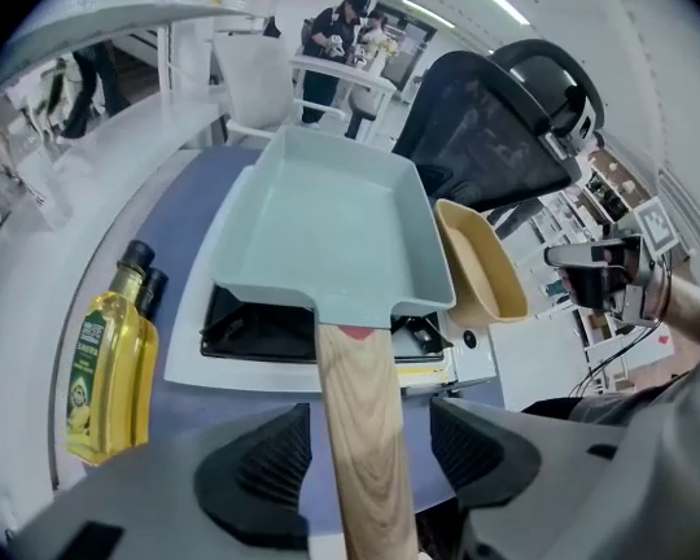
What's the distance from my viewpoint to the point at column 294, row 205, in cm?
Around 18.0 centimeters.

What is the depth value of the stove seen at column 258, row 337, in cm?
Maybe 13.9 centimeters.

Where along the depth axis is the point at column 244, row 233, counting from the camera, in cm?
Roughly 13.6 centimeters from the viewpoint.

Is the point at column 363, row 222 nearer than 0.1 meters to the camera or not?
No.

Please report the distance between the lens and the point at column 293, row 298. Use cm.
Looks like 11.1 centimeters.

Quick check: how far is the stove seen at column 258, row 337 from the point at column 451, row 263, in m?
Somewhere around 0.193 meters.

